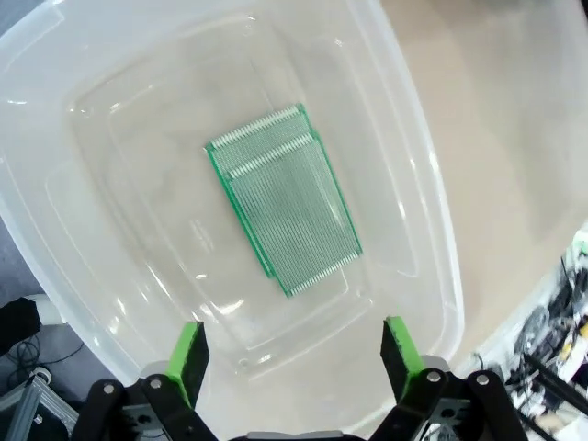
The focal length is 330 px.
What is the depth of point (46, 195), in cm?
19.6
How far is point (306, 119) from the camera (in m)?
0.245
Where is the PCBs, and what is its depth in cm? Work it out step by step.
Position in the image: (283, 197)
Edges: (241, 223), (335, 178)
Span in pixels = sqrt((335 - 241)^2 + (223 - 178)^2) = 104 px
Physical span ≈ 8.4 cm
Distance from the camera = focal length * physical span / span in pixels = 330 * 8.4 / 104 = 26.7 cm
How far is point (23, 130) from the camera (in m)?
0.177
